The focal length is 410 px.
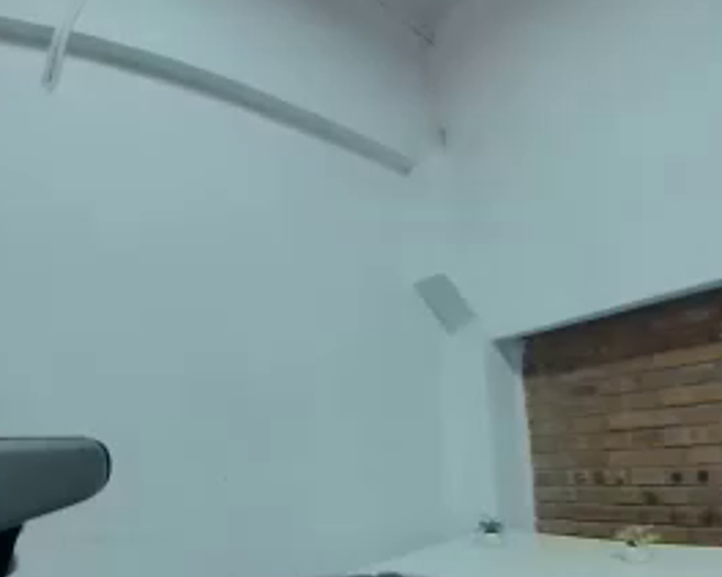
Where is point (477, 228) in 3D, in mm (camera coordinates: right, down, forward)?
(436, -235, 1553)

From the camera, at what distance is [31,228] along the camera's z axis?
31.93 inches

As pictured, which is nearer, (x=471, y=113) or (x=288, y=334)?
(x=288, y=334)

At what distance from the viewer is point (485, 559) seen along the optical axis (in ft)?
2.908

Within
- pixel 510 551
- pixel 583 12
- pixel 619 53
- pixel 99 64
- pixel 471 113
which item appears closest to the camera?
pixel 510 551

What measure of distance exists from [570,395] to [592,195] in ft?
2.160

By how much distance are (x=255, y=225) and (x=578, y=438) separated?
1221 millimetres

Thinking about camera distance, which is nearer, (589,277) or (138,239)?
(138,239)

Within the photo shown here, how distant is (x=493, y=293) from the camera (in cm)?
144.3

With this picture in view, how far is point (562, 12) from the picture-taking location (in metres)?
1.405

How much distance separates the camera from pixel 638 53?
114.3cm

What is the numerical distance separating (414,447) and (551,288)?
677 mm

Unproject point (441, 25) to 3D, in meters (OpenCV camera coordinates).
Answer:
(0.390, -1.334, 1.966)

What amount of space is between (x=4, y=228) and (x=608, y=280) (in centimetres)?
156.0

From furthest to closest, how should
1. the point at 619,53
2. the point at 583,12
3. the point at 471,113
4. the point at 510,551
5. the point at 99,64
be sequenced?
1. the point at 471,113
2. the point at 583,12
3. the point at 619,53
4. the point at 99,64
5. the point at 510,551

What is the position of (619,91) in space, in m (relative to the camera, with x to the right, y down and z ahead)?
(0.812, -0.663, 1.183)

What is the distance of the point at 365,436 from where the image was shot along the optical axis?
1152 millimetres

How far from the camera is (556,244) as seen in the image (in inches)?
50.41

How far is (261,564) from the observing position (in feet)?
2.765

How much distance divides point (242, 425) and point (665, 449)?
3.947 ft

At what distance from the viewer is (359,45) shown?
5.490 ft

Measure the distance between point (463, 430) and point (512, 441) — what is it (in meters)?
0.180

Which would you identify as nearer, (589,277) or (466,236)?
(589,277)
